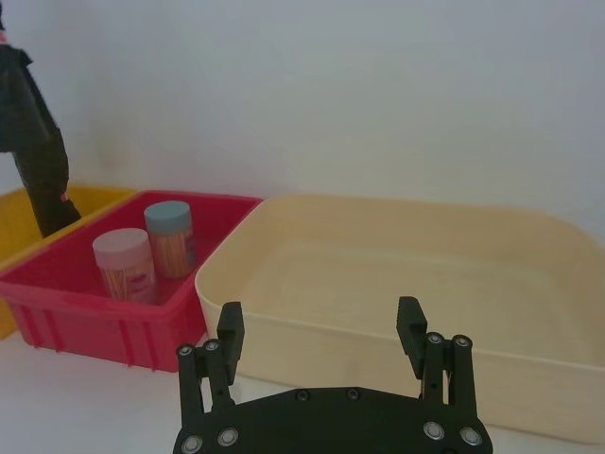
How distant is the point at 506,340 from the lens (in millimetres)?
351

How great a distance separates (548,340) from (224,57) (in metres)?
0.468

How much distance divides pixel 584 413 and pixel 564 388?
0.029 m

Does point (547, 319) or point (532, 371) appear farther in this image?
point (547, 319)

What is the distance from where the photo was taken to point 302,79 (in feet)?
1.442

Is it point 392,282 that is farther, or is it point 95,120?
point 95,120

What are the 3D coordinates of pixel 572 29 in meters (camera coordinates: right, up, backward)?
(0.259, 0.190, -0.355)

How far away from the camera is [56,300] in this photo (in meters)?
0.288

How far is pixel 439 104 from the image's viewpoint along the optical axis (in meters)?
0.411

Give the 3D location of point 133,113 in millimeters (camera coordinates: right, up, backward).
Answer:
(-239, 160, -517)

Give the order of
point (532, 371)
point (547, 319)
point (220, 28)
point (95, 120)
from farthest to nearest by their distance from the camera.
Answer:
point (95, 120) > point (220, 28) > point (547, 319) > point (532, 371)

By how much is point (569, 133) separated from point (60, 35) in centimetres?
63.2

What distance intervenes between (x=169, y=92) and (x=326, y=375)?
1.349 feet

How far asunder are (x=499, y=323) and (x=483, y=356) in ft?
0.549

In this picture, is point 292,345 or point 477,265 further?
point 477,265

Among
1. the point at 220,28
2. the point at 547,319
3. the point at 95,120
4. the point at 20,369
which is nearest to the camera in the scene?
the point at 20,369

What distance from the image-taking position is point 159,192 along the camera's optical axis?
50.1 centimetres

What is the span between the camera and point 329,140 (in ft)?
1.520

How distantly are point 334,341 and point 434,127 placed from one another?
0.292 meters

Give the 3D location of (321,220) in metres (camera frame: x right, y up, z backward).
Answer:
(0.023, 0.008, -0.485)

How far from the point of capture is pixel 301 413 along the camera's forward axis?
105mm

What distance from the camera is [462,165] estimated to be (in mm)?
434

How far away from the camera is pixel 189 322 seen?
307 mm
